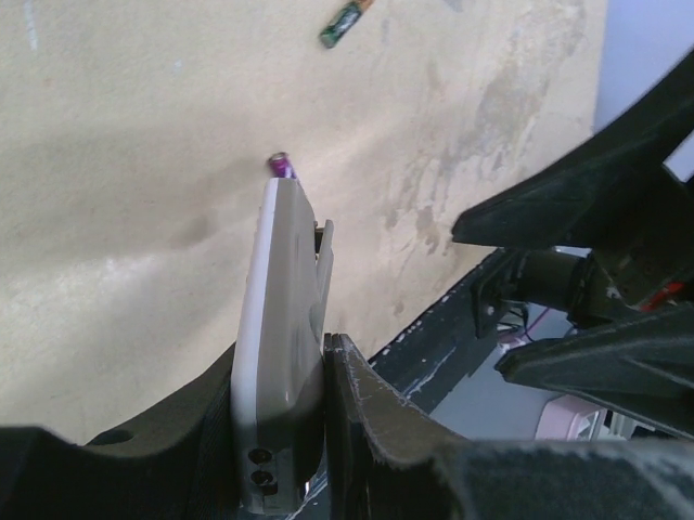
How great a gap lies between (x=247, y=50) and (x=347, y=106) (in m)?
0.079

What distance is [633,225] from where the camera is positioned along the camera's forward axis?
0.216m

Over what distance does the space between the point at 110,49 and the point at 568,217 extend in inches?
8.18

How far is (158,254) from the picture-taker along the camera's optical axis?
0.711 ft

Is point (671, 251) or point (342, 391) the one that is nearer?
point (342, 391)

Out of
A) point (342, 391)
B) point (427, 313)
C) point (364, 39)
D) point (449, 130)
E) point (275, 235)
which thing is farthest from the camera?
point (427, 313)

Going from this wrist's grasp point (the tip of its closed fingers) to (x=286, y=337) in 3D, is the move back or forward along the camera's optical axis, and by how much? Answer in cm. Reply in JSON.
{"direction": "back", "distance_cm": 3.4}

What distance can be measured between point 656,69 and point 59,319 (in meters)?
0.726

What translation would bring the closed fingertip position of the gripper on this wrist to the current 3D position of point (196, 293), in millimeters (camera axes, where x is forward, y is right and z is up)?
(91, -62, 8)

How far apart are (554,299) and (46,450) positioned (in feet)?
1.709

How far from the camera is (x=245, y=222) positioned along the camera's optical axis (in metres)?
0.251

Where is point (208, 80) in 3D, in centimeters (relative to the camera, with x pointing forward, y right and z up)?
(21.6, -6.5, 8.4)

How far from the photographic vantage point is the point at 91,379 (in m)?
0.206

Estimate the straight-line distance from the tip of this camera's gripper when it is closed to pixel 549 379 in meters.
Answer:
0.090

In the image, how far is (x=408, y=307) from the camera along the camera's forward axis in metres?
0.401

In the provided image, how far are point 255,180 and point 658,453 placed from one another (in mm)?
234

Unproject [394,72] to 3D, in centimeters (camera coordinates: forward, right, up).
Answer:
(31.4, 3.1, 12.6)

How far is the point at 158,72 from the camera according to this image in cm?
19.7

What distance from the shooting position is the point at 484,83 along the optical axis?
1.335 feet

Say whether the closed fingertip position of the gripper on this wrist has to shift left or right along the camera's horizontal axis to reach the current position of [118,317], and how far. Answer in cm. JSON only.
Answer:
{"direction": "left", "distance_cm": 8.9}

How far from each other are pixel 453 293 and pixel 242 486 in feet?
1.233

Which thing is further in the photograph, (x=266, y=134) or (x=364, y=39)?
(x=364, y=39)

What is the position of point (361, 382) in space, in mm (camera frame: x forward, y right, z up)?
(103, 3, -27)

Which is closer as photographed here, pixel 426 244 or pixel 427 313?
pixel 426 244

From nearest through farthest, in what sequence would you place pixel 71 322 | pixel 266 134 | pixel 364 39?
pixel 71 322
pixel 266 134
pixel 364 39

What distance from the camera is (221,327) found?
10.09 inches

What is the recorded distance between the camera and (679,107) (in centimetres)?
18.6
